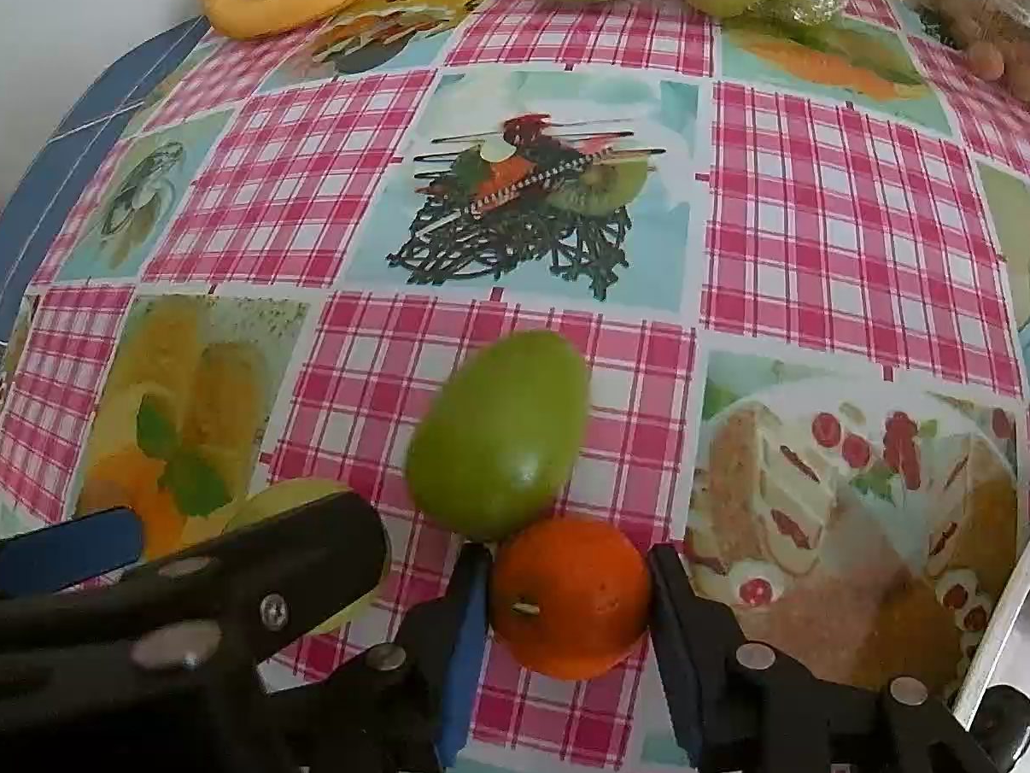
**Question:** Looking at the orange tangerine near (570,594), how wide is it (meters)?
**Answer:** 0.033 m

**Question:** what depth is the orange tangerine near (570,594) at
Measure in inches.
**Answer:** 3.9 in

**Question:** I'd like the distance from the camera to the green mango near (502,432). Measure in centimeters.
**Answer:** 10.7 cm

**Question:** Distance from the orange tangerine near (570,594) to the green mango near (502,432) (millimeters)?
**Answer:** 36 mm

